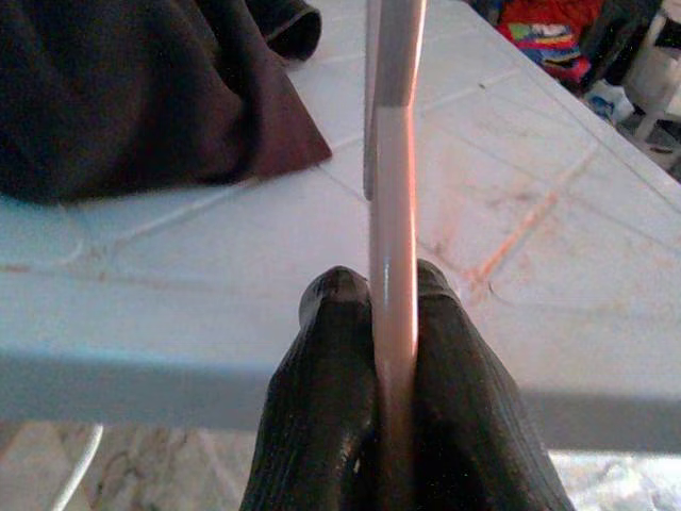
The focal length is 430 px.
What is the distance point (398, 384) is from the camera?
0.06m

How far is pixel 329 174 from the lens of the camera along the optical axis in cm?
21.0

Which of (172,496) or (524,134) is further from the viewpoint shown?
(172,496)

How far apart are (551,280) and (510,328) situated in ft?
0.13

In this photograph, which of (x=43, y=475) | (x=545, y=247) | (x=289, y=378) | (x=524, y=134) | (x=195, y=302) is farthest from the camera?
(x=43, y=475)

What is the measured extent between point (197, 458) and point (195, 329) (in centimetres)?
75.7

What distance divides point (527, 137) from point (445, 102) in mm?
69

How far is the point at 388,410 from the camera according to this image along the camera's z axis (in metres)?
0.06

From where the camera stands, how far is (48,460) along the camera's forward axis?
734mm

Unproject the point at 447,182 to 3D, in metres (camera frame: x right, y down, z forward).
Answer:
(0.057, -0.036, 0.234)

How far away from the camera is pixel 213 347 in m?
0.12

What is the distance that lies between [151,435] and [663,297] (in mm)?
833

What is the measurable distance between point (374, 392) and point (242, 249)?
10.7cm

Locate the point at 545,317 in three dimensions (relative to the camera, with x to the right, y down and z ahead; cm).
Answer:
(7.7, 2.6, 16.3)

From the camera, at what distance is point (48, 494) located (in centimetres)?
70.0

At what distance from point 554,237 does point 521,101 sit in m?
0.18

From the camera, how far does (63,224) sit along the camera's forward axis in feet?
0.50

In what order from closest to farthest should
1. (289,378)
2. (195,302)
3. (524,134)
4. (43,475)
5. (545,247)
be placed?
(289,378)
(195,302)
(545,247)
(524,134)
(43,475)

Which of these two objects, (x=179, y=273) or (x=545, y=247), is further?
(x=545, y=247)

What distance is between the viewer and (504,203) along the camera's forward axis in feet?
0.73

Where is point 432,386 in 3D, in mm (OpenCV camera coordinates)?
(12, 18, 58)

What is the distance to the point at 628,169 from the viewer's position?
0.27 metres

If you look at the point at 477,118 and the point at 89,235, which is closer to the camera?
the point at 89,235
